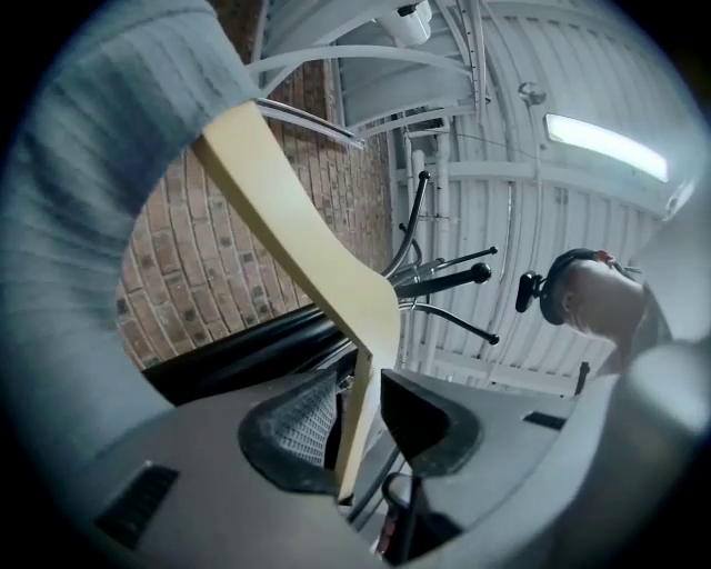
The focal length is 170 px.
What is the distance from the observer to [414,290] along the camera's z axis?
0.18m

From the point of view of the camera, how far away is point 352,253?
978 mm

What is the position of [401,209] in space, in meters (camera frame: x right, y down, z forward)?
(0.386, -0.680, 1.380)

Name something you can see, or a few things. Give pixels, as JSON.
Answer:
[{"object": "wooden hanger", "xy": [298, 240]}]

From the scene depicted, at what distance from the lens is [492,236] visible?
1232 mm

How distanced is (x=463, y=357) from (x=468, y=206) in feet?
5.42

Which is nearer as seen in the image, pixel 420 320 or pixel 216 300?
pixel 216 300

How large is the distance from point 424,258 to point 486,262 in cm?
65.6

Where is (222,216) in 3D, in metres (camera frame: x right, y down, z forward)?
(-0.416, -0.217, 0.413)

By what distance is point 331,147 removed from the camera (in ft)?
2.29

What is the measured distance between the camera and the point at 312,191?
0.67m

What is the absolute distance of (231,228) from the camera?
44.4cm

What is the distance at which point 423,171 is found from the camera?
27.0 centimetres

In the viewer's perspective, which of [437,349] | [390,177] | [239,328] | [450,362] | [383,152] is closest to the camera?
[239,328]

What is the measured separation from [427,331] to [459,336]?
0.50m

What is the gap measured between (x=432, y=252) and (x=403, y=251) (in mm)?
1167

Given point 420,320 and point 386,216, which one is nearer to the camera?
point 386,216

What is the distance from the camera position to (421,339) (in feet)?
5.58
